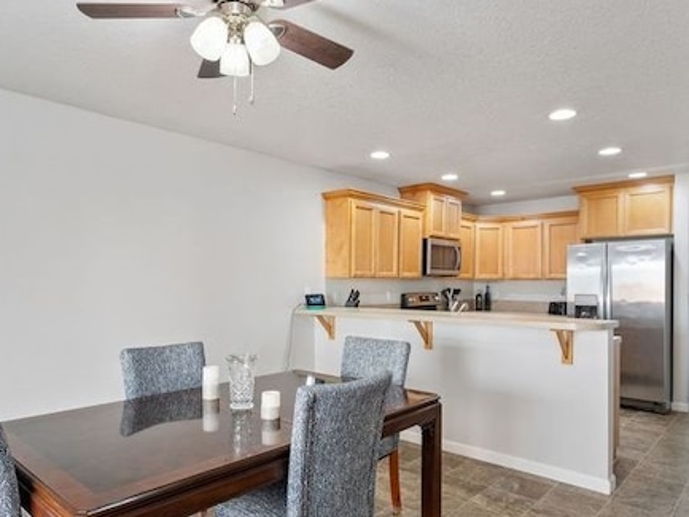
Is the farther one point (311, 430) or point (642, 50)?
point (642, 50)

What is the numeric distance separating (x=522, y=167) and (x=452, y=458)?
2.73 m

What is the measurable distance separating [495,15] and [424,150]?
6.67ft

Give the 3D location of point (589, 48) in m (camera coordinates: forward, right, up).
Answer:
(2.33, 1.12, 0.96)

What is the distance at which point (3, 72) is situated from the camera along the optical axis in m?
2.60

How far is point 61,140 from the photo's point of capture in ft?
10.1

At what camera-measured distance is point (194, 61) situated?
8.20 ft

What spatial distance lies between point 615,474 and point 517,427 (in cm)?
66

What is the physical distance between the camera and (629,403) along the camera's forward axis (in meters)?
4.99

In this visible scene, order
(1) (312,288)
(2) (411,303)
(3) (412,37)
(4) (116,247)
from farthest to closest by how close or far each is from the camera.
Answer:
(2) (411,303)
(1) (312,288)
(4) (116,247)
(3) (412,37)

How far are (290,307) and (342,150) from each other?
4.82ft

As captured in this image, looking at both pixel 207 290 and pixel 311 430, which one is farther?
pixel 207 290

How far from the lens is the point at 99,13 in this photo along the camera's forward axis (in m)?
1.66

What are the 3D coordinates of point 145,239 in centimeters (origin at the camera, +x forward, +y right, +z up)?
(344, -141, 13)

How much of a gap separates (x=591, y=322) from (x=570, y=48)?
5.14 feet

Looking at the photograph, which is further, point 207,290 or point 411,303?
point 411,303

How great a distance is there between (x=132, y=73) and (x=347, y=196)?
2.39m

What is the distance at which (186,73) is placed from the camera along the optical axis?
2639mm

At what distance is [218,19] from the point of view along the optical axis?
66.0 inches

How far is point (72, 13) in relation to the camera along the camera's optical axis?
205 cm

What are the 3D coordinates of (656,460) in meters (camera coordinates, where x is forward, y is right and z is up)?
(3.52, 2.26, -1.47)

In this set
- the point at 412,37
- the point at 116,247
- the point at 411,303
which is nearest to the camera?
the point at 412,37

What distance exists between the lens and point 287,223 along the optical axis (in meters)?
4.46
